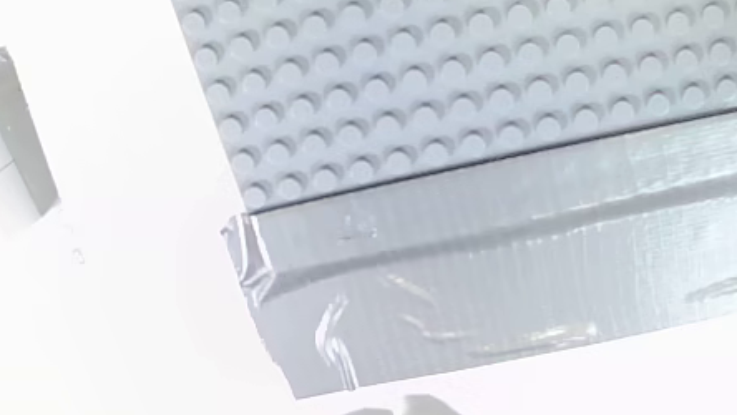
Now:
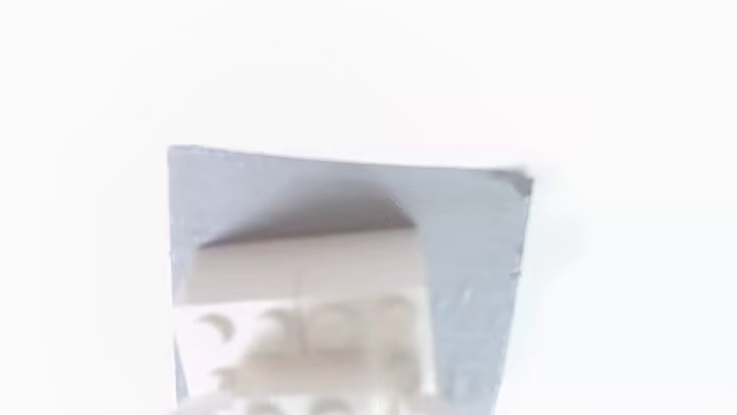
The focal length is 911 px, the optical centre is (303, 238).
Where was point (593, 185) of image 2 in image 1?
[39, 37]
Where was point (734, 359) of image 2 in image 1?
[193, 112]
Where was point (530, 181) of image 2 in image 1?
[7, 52]
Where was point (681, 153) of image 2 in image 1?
out of view
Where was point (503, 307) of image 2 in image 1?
[30, 129]
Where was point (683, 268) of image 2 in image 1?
[117, 63]
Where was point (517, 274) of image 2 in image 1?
[27, 106]
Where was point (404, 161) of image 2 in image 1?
out of view
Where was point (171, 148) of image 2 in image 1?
out of view
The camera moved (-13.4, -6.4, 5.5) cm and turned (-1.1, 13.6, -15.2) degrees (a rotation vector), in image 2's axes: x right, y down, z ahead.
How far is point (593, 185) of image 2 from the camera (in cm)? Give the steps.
Same point in image 1: (39, 37)
Lens distortion: too large to triangulate
Depth: about 12.6 cm
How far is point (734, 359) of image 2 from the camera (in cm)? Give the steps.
Same point in image 1: (193, 112)
Lens distortion: too large to triangulate
Depth: about 13.4 cm
